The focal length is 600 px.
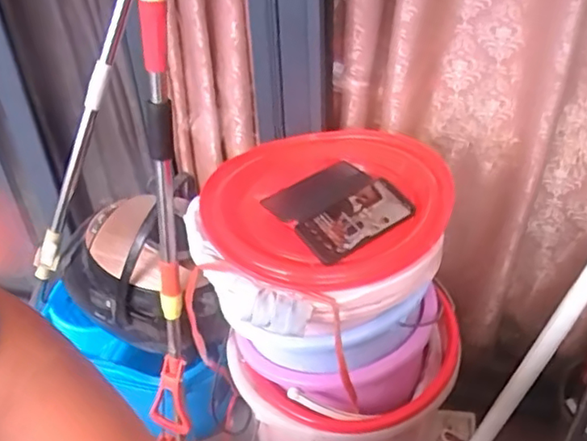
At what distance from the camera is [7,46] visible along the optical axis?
1157 millimetres

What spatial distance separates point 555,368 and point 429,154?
24.15 inches

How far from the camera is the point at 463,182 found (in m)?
1.194

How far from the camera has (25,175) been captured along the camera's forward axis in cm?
131.7

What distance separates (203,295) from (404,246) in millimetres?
384

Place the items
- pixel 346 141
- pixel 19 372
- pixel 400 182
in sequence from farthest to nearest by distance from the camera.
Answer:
1. pixel 346 141
2. pixel 400 182
3. pixel 19 372

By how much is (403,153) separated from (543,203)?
40.8 cm

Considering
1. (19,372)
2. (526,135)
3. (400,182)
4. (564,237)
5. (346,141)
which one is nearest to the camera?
(19,372)

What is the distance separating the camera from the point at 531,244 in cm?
124.4

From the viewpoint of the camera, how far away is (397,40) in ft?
3.299

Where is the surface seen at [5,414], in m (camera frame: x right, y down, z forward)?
(-0.126, 0.085, 0.264)

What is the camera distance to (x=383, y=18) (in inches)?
38.71

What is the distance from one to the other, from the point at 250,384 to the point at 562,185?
2.311 feet

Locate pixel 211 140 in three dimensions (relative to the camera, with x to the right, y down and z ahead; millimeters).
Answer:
(-161, -159, 1194)

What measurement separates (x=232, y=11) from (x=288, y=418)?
678 mm

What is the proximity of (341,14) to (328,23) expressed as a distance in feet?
0.543

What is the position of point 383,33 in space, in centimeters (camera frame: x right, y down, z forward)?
(15.3, -31.5, 101.5)

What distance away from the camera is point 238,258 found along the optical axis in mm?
786

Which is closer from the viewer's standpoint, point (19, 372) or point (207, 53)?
point (19, 372)

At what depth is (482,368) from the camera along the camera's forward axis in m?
1.369

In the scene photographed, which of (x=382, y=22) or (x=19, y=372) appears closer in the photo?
(x=19, y=372)

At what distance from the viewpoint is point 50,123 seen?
127.0 cm

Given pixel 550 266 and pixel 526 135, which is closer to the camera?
pixel 526 135
